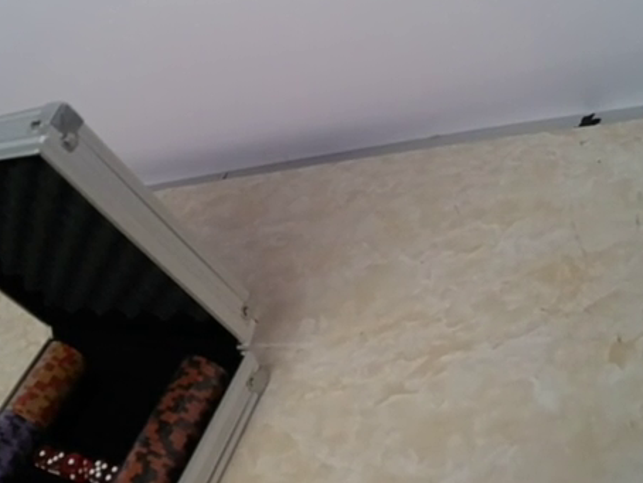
Q: Pixel (230,119) nearer to the lens than pixel (128,291)?
A) Yes
B) No
A: B
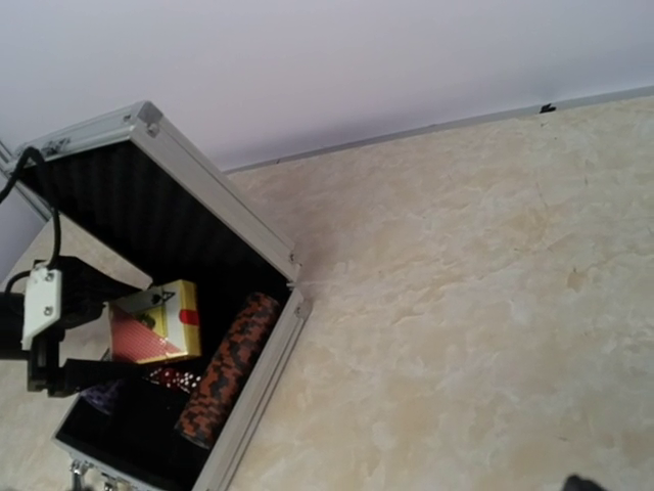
Q: Pixel (292,211) nearer to the lens than pixel (609,199)?
A) Yes
B) No
A: B
